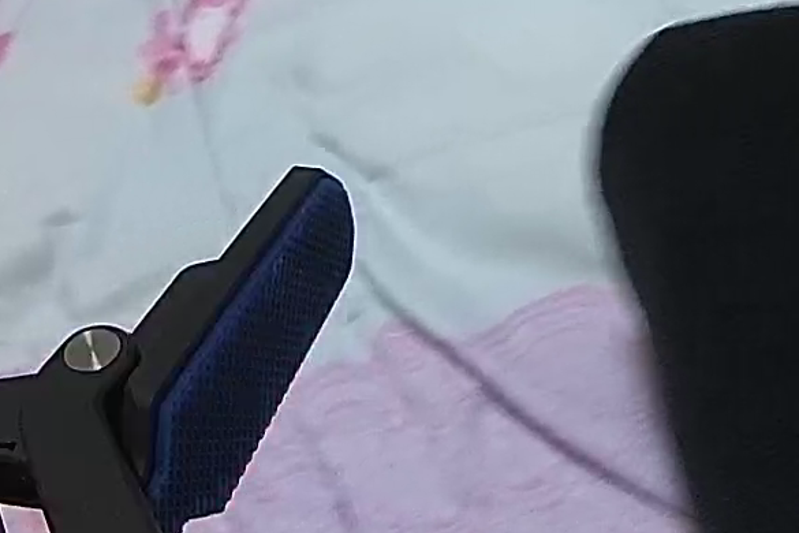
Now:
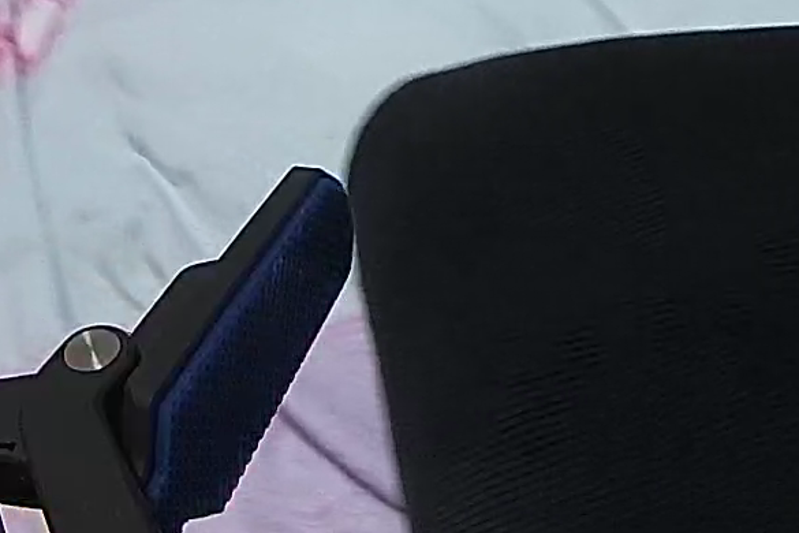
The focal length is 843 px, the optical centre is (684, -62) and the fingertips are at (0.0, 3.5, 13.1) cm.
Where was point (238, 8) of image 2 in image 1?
[418, 6]
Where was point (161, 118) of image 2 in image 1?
[351, 115]
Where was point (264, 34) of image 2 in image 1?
[448, 30]
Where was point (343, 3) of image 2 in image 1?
out of view
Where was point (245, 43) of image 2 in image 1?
[430, 38]
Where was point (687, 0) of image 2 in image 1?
out of view
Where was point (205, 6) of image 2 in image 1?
[384, 5]
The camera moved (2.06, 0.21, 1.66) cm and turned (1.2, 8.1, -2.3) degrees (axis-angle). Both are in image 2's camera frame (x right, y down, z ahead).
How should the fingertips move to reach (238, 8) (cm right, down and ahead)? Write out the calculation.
In image 1: (418, 6)
Lens distortion: too large to triangulate
Estimated depth ≈ 31.0 cm
Right of the camera ≈ -18.3 cm
Down from the camera ≈ 2.9 cm
Offset = (right, down, depth) − fingertips = (-18.3, 2.9, 31.0) − (0.0, 3.5, 13.1) = (-18.3, -0.6, 17.9) cm
Is that point where the fingertips would close? no
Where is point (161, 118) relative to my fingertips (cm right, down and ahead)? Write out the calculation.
In image 1: (351, 115)
Lens distortion: too large to triangulate
Estimated depth ≈ 27.2 cm
Right of the camera ≈ -20.0 cm
Down from the camera ≈ 6.9 cm
Offset = (right, down, depth) − fingertips = (-20.0, 6.9, 27.2) − (0.0, 3.5, 13.1) = (-20.0, 3.4, 14.1) cm
Is that point where the fingertips would close? no
